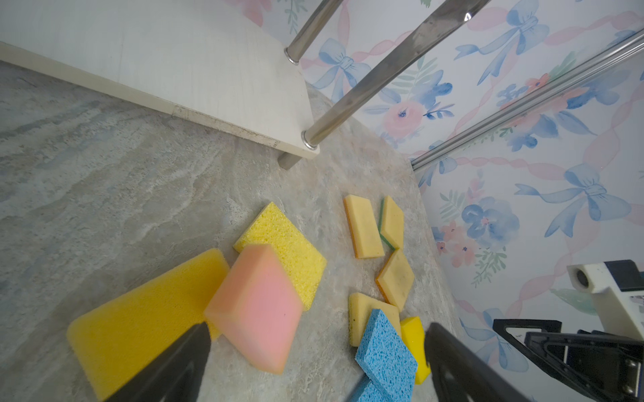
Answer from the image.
If the pink sponge at [256, 306]'s image x-coordinate (increasing rightward) were mistakenly reported using the blue sponge at [385, 359]'s, would the value be too small or too large?
A) too large
B) too small

A) too large

Which direction, left or right as seen in the image, should the pink sponge at [256, 306] be nudged to get it farther from the blue sponge at [385, 359]?
A) right
B) left

B) left

A scanner reads this picture one horizontal line at a time, beginning with the top line. Which of the orange-backed sponge at [117, 337] or the pale yellow sponge at [271, 229] does it reach first?
A) the pale yellow sponge
B) the orange-backed sponge

A) the pale yellow sponge

If the two objects were actually the same size, which would look bigger in the image, the orange-backed sponge at [117, 337] or the pale yellow sponge at [271, 229]?
A) the pale yellow sponge
B) the orange-backed sponge

B) the orange-backed sponge

If I push the orange-backed sponge at [117, 337] from its left side, will it move toward the centre or away from the centre of the photo?
A) away from the centre
B) toward the centre

B) toward the centre

Is the claim 'the pink sponge at [256, 306] is nearer the camera than the pale yellow sponge at [271, 229]' false?
A) yes
B) no

B) no

